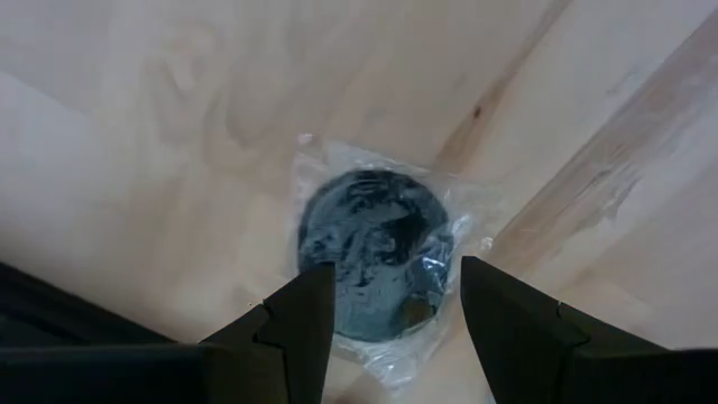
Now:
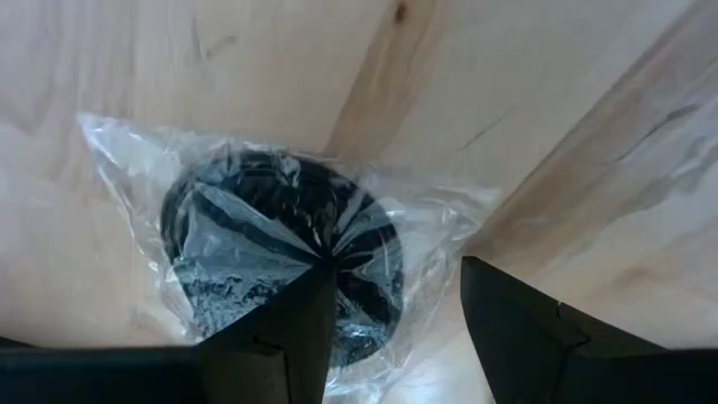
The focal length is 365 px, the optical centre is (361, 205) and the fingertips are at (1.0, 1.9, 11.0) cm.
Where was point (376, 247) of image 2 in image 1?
[436, 239]
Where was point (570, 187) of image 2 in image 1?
[550, 212]
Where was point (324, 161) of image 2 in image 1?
[426, 173]
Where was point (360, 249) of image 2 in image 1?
[428, 240]
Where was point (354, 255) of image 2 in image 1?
[424, 243]
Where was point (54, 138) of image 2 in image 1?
[259, 151]
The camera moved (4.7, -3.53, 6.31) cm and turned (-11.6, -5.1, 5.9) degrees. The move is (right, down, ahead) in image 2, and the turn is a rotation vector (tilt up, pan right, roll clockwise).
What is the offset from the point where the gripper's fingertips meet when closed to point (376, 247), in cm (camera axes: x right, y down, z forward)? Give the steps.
Same point in image 1: (436, 239)
Lens distortion: small
Without the rotation = (436, 239) rotated by (11.6, 5.1, -5.9) degrees = (470, 155)
Disparity in x = 470 − 376 = 94 px
Pixels from centre = 470 − 361 = 109 px
Depth = (focal length × move right − pixels from centre × move ahead) ÷ disparity = (365 × 4.7 − 109 × 6.31) ÷ 94 = (1715.5 − 687.79) ÷ 94 = 1027.71 ÷ 94 = 10.9 cm
Right of the camera = (x − centre x) × depth ÷ focal length = (376 − 361) × 10.9 ÷ 365 = 0.4 cm
Down from the camera = (y − centre y) × depth ÷ focal length = (247 − 205) × 10.9 ÷ 365 = 1.3 cm
Offset = (right, down, depth) − fingertips = (0.4, 1.3, 10.9) − (1.0, 1.9, 11.0) = (-0.6, -0.6, -0.1) cm
Between the fingers? yes
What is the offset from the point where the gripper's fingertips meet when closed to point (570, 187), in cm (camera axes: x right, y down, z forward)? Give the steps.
Same point in image 1: (550, 212)
Lens distortion: small
Without the rotation = (550, 212) rotated by (11.6, 5.1, -5.9) degrees = (594, 113)
Disparity in y = 113 − 187 = -74 px
Pixels from centre = 113 − 205 = -92 px
Depth = (focal length × move down − pixels from centre × move ahead) ÷ disparity = (365 × (-3.53) − (-92) × 6.31) ÷ (-74) = (-1288.45 − (-580.52)) ÷ (-74) = -707.93 ÷ (-74) = 9.6 cm
Right of the camera = (x − centre x) × depth ÷ focal length = (570 − 361) × 9.6 ÷ 365 = 5.5 cm
Down from the camera = (y − centre y) × depth ÷ focal length = (187 − 205) × 9.6 ÷ 365 = -0.5 cm
Offset = (right, down, depth) − fingertips = (5.5, -0.5, 9.6) − (1.0, 1.9, 11.0) = (4.5, -2.4, -1.4) cm
Between the fingers? no
